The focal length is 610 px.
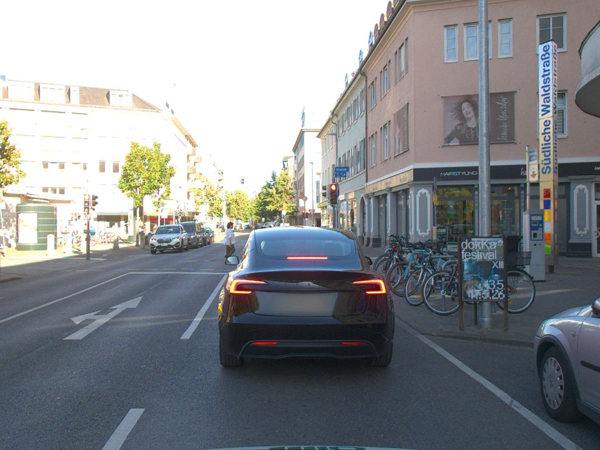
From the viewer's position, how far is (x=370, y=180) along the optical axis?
39.0 meters

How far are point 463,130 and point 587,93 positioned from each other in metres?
15.9

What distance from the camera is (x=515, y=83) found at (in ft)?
86.3

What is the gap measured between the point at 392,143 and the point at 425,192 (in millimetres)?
5752

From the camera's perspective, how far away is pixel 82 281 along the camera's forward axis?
17.0 m

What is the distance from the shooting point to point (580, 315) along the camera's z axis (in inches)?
185

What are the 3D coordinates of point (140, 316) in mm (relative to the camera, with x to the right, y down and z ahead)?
(-2652, 1445, 10013)

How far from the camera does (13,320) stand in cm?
997

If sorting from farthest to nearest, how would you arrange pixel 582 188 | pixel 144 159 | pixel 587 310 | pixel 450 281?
pixel 144 159 → pixel 582 188 → pixel 450 281 → pixel 587 310

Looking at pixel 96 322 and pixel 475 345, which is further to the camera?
pixel 96 322

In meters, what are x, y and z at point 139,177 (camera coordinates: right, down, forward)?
(-11.57, -3.24, 43.26)

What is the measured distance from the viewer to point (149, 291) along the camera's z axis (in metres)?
13.6

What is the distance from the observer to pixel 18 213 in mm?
35976

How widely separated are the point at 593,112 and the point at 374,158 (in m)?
25.1

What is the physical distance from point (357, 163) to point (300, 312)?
38170 mm

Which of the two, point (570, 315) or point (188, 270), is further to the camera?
point (188, 270)

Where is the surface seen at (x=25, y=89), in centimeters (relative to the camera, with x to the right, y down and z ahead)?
(-3555, -1672, 7747)

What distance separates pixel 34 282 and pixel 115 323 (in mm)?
9535

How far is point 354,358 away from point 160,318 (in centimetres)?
424

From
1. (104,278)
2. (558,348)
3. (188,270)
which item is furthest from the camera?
(188,270)

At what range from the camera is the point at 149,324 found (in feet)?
30.1

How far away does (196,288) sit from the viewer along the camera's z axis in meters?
14.4

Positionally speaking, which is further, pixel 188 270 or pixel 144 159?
pixel 144 159
